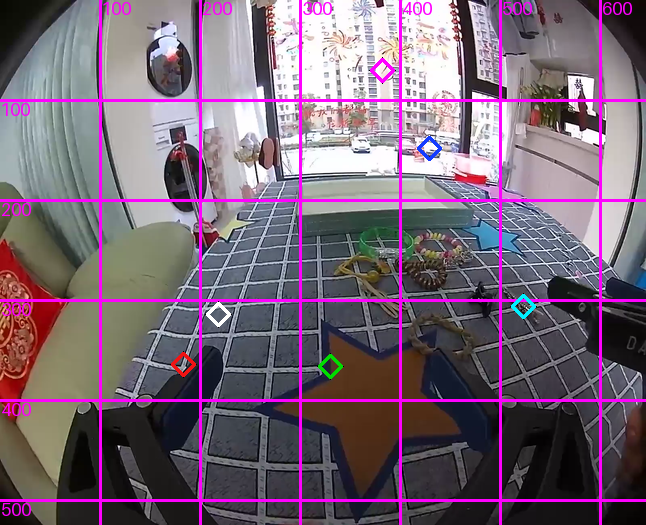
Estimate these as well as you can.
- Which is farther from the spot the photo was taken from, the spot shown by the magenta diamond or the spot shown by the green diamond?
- The spot shown by the magenta diamond
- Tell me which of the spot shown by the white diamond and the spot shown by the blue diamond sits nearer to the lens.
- The spot shown by the white diamond
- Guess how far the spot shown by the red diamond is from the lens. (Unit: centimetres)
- Approximately 18.8 centimetres
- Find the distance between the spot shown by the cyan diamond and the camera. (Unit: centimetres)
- Approximately 20.8 centimetres
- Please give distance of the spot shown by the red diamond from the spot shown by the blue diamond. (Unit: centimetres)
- Approximately 237.4 centimetres
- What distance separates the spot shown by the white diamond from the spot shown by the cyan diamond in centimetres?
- Approximately 32.9 centimetres
